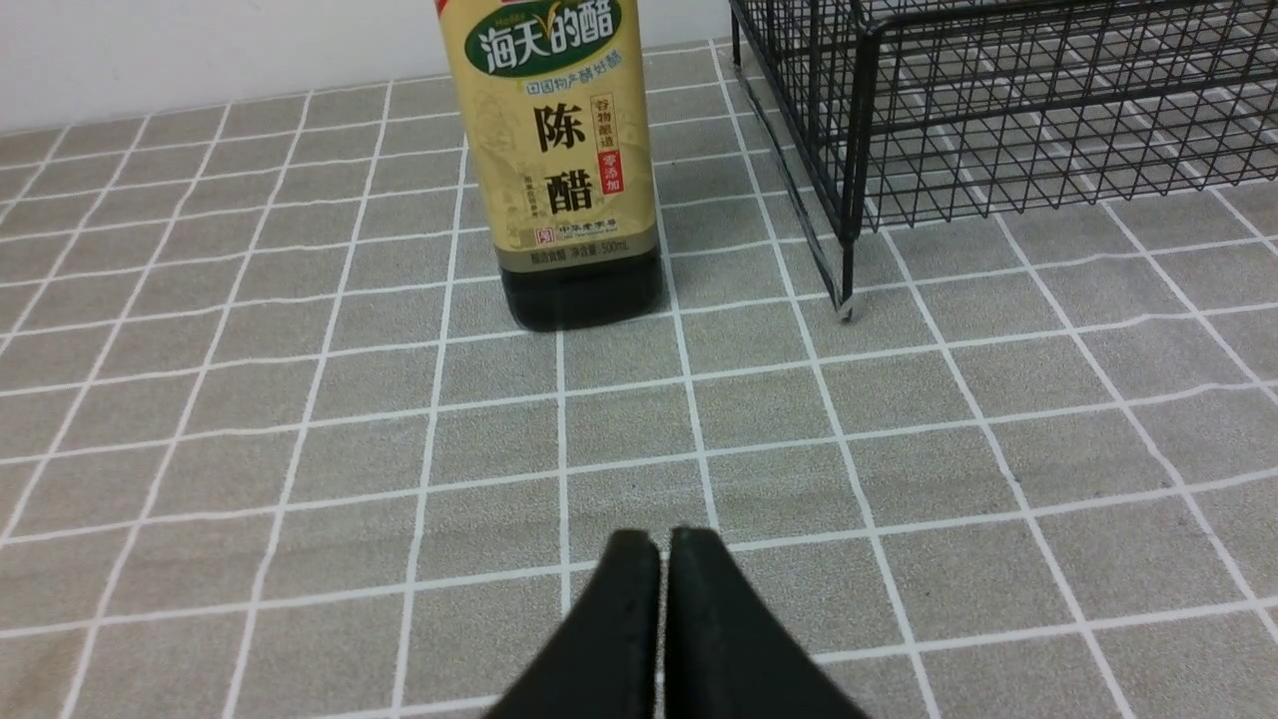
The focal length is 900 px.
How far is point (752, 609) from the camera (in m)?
0.093
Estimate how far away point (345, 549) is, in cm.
29.2
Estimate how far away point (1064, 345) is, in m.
0.337
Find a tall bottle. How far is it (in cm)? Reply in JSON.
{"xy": [543, 53], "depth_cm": 29.2}
